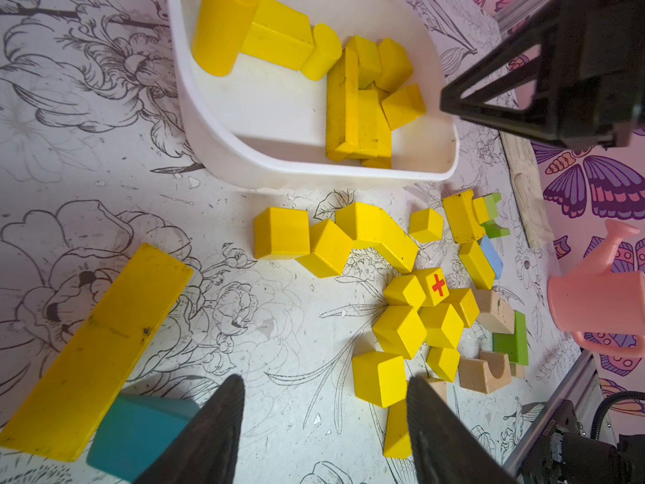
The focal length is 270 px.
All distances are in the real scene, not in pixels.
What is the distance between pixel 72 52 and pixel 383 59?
9.41 inches

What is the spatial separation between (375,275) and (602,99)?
183 millimetres

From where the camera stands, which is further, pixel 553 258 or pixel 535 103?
pixel 553 258

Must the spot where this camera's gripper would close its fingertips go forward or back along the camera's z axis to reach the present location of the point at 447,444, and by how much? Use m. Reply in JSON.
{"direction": "back", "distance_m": 0.031}

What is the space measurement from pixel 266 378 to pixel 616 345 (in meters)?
0.656

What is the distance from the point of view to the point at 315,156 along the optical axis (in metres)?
0.239

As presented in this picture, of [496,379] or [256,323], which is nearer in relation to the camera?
[256,323]

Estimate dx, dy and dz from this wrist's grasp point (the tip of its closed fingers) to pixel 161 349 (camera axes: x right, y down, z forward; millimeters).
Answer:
(-93, 8, 61)

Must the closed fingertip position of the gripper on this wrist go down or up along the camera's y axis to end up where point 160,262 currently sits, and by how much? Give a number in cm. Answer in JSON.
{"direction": "up", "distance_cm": 3.9}

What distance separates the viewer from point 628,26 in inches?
4.47

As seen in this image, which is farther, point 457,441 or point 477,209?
point 477,209

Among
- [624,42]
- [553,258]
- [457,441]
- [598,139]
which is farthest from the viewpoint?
[553,258]

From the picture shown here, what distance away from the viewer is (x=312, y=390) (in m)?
0.203

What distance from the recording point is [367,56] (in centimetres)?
25.4

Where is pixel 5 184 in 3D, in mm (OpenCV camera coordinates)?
(-153, -26, 133)

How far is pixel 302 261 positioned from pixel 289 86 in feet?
0.473

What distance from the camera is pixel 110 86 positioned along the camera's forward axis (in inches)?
6.45

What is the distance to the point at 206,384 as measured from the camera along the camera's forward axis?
0.166m

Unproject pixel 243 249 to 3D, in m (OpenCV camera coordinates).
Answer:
(-0.055, 0.005, 0.192)

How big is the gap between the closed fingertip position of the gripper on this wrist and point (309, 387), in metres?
0.119

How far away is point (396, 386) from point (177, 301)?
16.6 centimetres

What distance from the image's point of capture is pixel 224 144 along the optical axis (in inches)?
5.11

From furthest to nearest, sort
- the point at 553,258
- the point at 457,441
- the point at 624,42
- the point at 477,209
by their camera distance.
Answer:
the point at 553,258
the point at 477,209
the point at 624,42
the point at 457,441

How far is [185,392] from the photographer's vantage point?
160 millimetres

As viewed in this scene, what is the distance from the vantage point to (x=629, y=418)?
0.544m

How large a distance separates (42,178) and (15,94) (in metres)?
0.043

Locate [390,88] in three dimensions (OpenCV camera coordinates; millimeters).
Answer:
(71, -151, 280)
